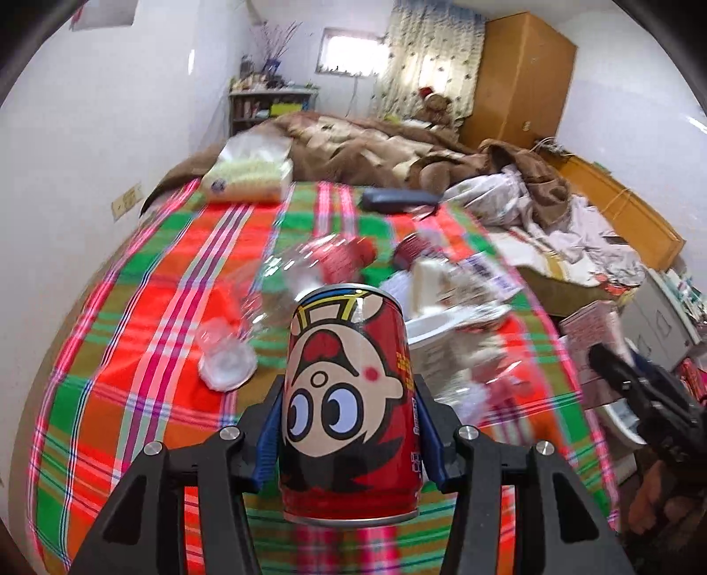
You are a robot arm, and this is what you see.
The distance from the camera to the spot at x=501, y=140 exceeds that to the red cartoon can near x=348, y=399 by 1.451 metres.
Seen from the camera, the spot at x=550, y=324 lies at a depth of 0.289 metres.
The camera's distance to the spot at x=193, y=177 comes out to 0.457 metres.
Of the plaid cloth near x=131, y=354 and the spot at x=119, y=258, the camera is farther from the spot at x=119, y=258.
In this photo, of the spot at x=299, y=395 and the spot at x=373, y=103, the more distant one is the spot at x=373, y=103.
The segment joining the spot at x=501, y=140 and the spot at x=299, y=395 has a length of 2.280 metres.
In this image, the depth of the spot at x=431, y=89 is roughly 1.819 metres.
